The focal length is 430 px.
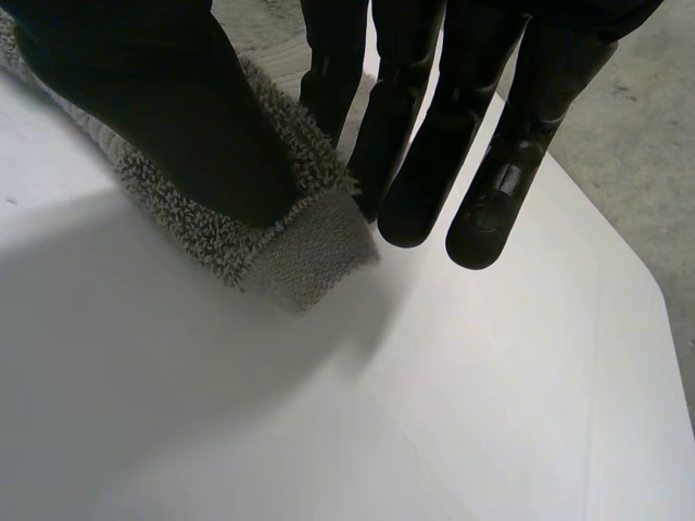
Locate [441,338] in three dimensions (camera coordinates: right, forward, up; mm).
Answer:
(44, 192, -36)

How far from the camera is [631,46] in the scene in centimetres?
50.1

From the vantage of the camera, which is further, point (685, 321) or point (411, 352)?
point (685, 321)

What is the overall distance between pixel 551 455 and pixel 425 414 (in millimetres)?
82

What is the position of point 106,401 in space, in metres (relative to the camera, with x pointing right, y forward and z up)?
(-0.057, 0.101, -0.034)

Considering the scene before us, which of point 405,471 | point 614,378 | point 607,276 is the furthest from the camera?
point 607,276

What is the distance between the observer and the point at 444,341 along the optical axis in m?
0.192

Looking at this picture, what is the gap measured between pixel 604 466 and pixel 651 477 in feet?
0.193

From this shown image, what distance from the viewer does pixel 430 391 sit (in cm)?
17.0

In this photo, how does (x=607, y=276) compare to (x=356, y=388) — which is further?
(x=607, y=276)

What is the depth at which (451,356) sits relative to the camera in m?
0.190

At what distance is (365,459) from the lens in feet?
0.444

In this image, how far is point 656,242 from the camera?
0.566 metres

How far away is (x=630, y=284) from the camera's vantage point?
453 millimetres

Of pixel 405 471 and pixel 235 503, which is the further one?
pixel 405 471

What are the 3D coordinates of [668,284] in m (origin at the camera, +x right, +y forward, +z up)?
(0.444, 0.578, -0.038)

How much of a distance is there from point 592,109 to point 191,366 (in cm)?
60.0

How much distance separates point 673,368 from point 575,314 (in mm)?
190

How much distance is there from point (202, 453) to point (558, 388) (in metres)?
0.199

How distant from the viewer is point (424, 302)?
0.198 metres

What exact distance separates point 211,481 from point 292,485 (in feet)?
0.076

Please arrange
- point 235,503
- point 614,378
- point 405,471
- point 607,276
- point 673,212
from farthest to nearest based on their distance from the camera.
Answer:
point 673,212 > point 607,276 > point 614,378 > point 405,471 > point 235,503

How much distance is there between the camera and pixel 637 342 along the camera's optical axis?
0.362 meters
